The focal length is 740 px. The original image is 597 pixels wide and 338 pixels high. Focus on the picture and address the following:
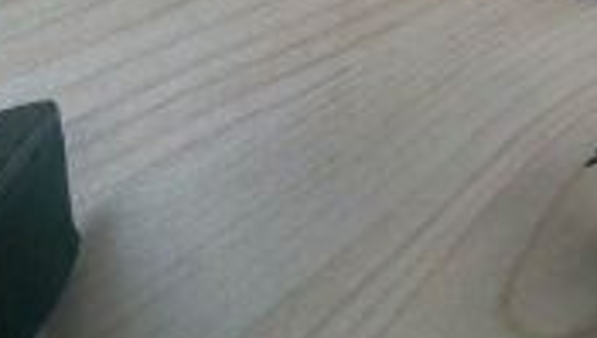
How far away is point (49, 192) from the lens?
0.274ft

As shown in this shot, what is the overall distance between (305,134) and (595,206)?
1.74 inches

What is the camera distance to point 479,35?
12.0 cm

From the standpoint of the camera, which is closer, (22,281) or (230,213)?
(22,281)

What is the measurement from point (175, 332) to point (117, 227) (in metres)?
0.02

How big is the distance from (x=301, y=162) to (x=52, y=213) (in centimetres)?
3.9

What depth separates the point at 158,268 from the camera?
10.4 cm

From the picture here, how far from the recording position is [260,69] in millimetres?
117

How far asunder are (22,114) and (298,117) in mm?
42

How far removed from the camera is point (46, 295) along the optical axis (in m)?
0.09

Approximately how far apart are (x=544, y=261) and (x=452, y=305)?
0.01m

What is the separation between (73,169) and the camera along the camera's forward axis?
4.32 inches

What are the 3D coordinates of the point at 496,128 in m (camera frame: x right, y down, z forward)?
(0.030, -0.006, 0.114)

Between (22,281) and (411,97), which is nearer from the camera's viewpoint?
(22,281)

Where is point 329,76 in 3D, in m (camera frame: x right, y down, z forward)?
(0.005, -0.014, 0.117)

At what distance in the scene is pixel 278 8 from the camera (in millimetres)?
122

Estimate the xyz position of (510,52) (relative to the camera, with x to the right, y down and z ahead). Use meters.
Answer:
(0.034, -0.019, 0.119)

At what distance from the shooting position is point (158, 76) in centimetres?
11.6

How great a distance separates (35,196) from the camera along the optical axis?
0.08 metres
